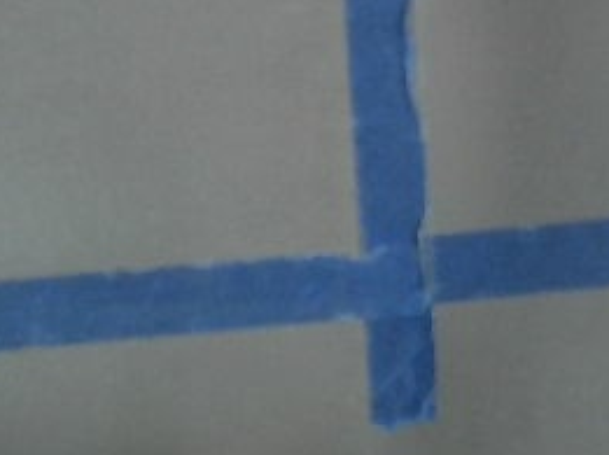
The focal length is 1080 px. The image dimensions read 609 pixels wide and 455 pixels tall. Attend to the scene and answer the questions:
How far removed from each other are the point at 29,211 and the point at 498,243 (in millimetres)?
67

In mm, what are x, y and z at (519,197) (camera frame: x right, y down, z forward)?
(30, -4, 158)

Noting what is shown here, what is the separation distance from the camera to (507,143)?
15.7 centimetres

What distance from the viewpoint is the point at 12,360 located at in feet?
0.49

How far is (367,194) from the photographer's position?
15.5cm

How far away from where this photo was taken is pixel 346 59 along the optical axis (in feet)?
0.50

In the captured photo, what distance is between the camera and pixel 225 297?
154 millimetres

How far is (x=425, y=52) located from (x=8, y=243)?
64 millimetres

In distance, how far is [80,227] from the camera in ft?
0.49

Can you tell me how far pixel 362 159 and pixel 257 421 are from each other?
4.1 cm

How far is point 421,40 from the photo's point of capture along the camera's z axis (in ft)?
0.51

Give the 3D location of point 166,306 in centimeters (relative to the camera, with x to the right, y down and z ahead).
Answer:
(-2.0, 1.1, 15.3)

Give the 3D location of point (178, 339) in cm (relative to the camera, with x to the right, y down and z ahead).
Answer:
(-1.8, 1.6, 15.4)

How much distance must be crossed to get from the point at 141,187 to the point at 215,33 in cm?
2.3

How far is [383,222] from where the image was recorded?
0.512 ft

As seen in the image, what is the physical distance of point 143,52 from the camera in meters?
0.15

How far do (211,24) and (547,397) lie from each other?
0.239 ft
